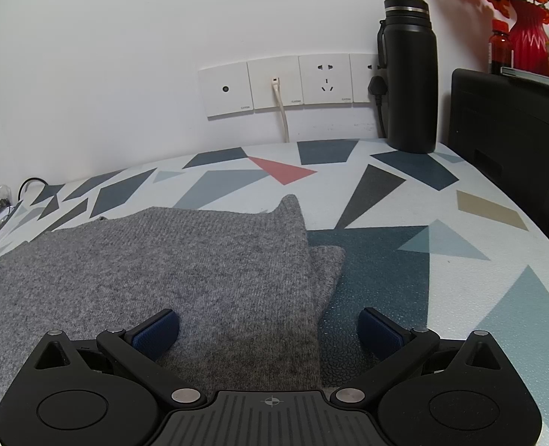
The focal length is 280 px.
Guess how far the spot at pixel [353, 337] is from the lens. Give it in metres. Approximately 0.142 m
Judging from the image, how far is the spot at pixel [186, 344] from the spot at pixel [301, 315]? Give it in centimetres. Approximately 5.2 cm
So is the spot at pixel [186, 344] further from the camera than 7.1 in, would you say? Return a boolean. False
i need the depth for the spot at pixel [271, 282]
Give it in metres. Approximately 0.130 m
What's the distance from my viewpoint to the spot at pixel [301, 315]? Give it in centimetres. Approximately 11.2 cm
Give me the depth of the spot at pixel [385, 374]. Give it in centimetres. Approximately 6.1 cm
